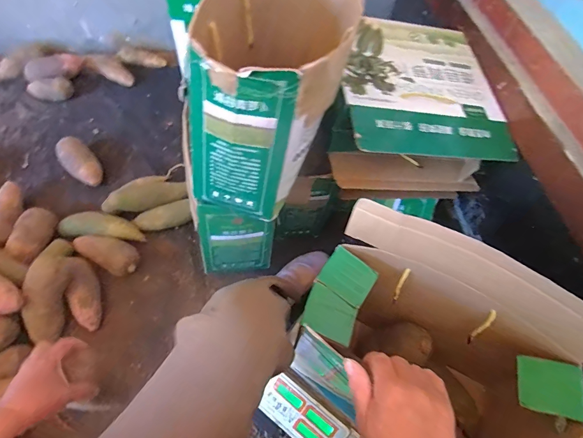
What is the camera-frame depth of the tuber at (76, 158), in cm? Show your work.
Opposite edges: (59, 140), (101, 183)
Real size across the view ≈ 16.4 cm
Size in the image = √((101 - 59)² + (183 - 140)²) = 60 px
Focal length ≈ 360 px
Depth = focal length · real size / size in the image = 360 · 16.4 / 60 = 98.4 cm
